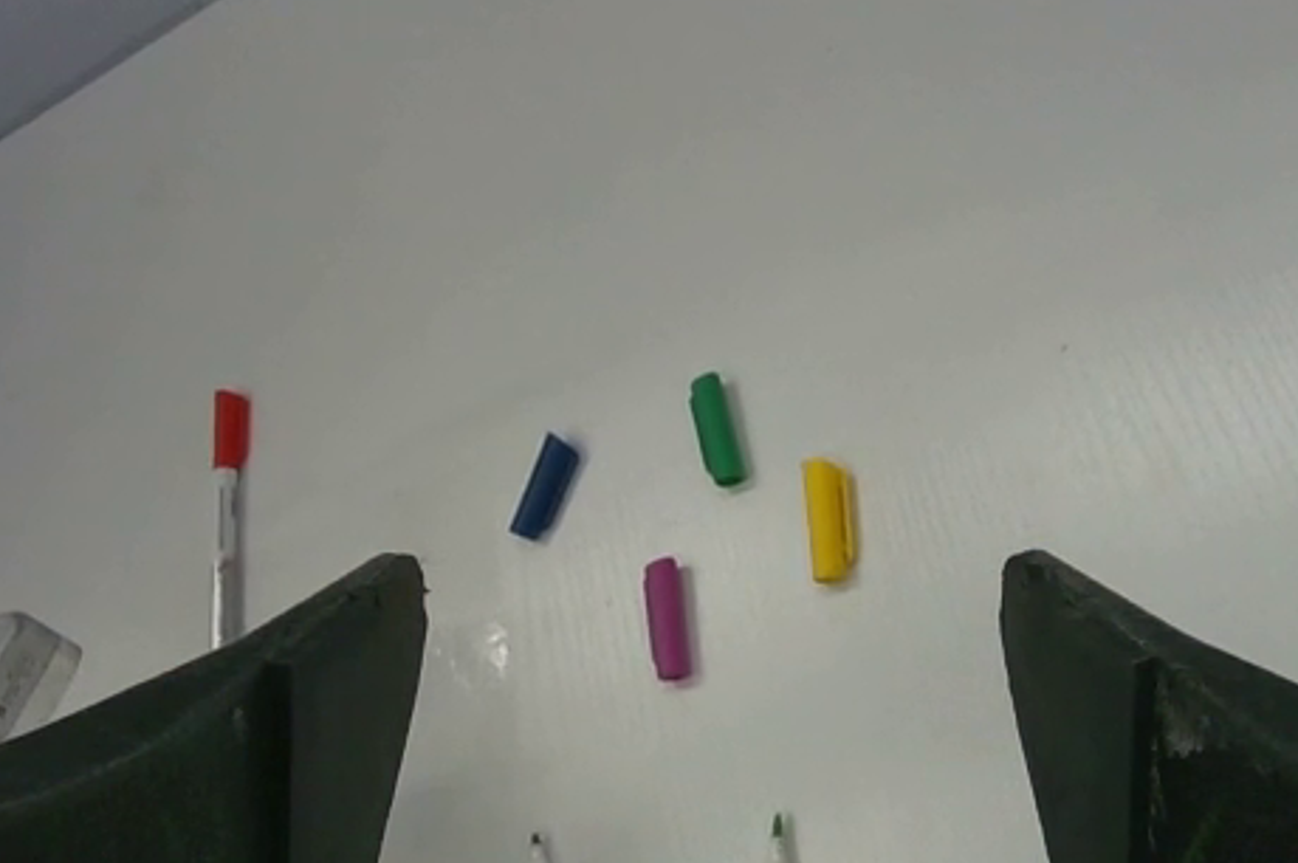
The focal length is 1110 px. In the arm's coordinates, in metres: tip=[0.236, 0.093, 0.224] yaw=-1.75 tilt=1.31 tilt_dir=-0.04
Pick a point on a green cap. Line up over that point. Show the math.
Green cap: pixel (709, 401)
Where the gripper would land: (1038, 752)
Error right in the picture ≈ -0.101 m
Error up in the picture ≈ 0.128 m
Picture right, in the arm's axes = (cos(yaw), sin(yaw)) = (cos(-1.75), sin(-1.75)) = (-0.178, -0.984)
Picture up, in the arm's axes = (-sin(yaw), cos(yaw)) = (0.984, -0.178)
Move = error right × picture right + error up × picture up = -0.101 × (-0.178, -0.984) + 0.128 × (0.984, -0.178) = (0.144, 0.077) m
New position = tip + move = (0.236, 0.093) + (0.144, 0.077) = (0.380, 0.170) m
Distance to move = √(0.144² + 0.077²) = 0.163 m
Lined up to begin with (within 0.02 m)? 0.163 ≥ 0.02, so no
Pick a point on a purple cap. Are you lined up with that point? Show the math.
Purple cap: pixel (664, 602)
Where the gripper would land: (1038, 752)
Error right in the picture ≈ -0.121 m
Error up in the picture ≈ 0.057 m
Picture right, in the arm's axes = (cos(yaw), sin(yaw)) = (cos(-1.75), sin(-1.75)) = (-0.178, -0.984)
Picture up, in the arm's axes = (-sin(yaw), cos(yaw)) = (0.984, -0.178)
Move = error right × picture right + error up × picture up = -0.121 × (-0.178, -0.984) + 0.057 × (0.984, -0.178) = (0.078, 0.109) m
New position = tip + move = (0.236, 0.093) + (0.078, 0.109) = (0.314, 0.202) m
Distance to move = √(0.078² + 0.109²) = 0.134 m
Lined up (within 0.02 m)? 0.134 ≥ 0.02, so no
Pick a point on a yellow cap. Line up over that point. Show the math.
Yellow cap: pixel (828, 486)
Where the gripper would land: (1038, 752)
Error right in the picture ≈ -0.059 m
Error up in the picture ≈ 0.089 m
Picture right, in the arm's axes = (cos(yaw), sin(yaw)) = (cos(-1.75), sin(-1.75)) = (-0.178, -0.984)
Picture up, in the arm's axes = (-sin(yaw), cos(yaw)) = (0.984, -0.178)
Move = error right × picture right + error up × picture up = -0.059 × (-0.178, -0.984) + 0.089 × (0.984, -0.178) = (0.098, 0.042) m
New position = tip + move = (0.236, 0.093) + (0.098, 0.042) = (0.334, 0.135) m
Distance to move = √(0.098² + 0.042²) = 0.107 m
Lined up to begin with (within 0.02 m)? 0.107 ≥ 0.02, so no
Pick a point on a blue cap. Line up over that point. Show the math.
Blue cap: pixel (551, 472)
Where the gripper would land: (1038, 752)
Error right in the picture ≈ -0.170 m
Error up in the picture ≈ 0.114 m
Picture right, in the arm's axes = (cos(yaw), sin(yaw)) = (cos(-1.75), sin(-1.75)) = (-0.178, -0.984)
Picture up, in the arm's axes = (-sin(yaw), cos(yaw)) = (0.984, -0.178)
Move = error right × picture right + error up × picture up = -0.170 × (-0.178, -0.984) + 0.114 × (0.984, -0.178) = (0.142, 0.147) m
New position = tip + move = (0.236, 0.093) + (0.142, 0.147) = (0.378, 0.240) m
Distance to move = √(0.142² + 0.147²) = 0.204 m
Lined up to begin with (within 0.02 m)? 0.204 ≥ 0.02, so no
